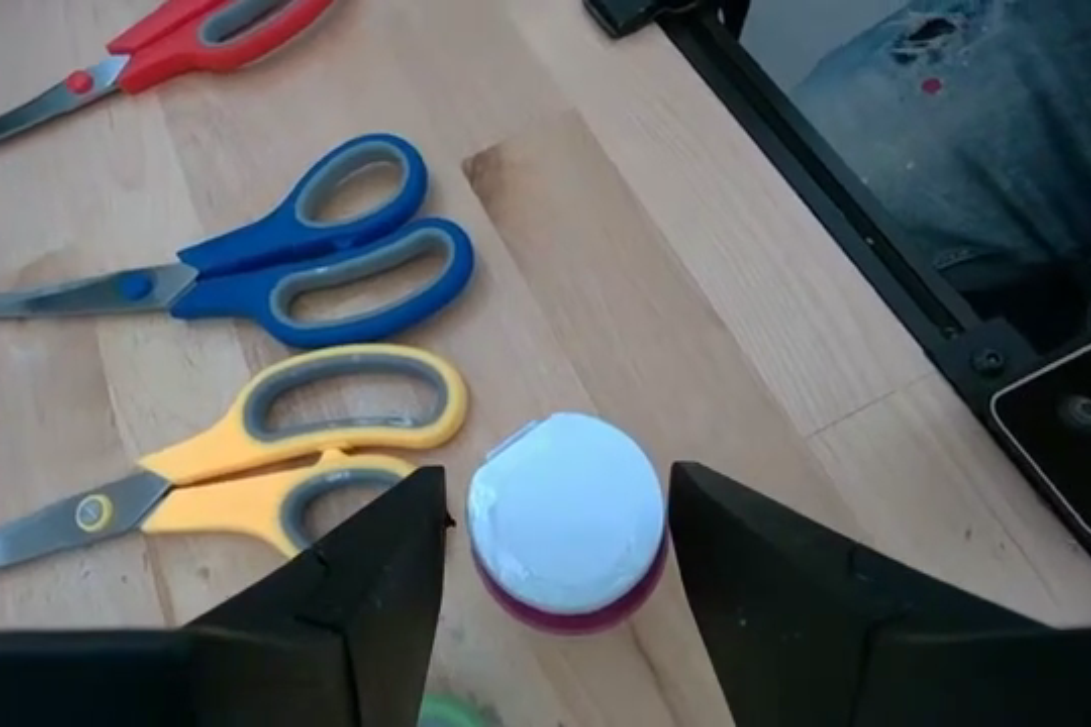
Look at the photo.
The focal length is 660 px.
**Question:** Tell me how wide the white cap located at (x=564, y=491) is.
[A] 3.6 cm
[B] 2.6 cm
**Answer:** [B] 2.6 cm

**Question:** What's the distance from my viewpoint to the white cap located at (x=564, y=491)?
[A] 4.8 cm
[B] 16.0 cm
[C] 8.8 cm
[D] 2.6 cm
**Answer:** [C] 8.8 cm

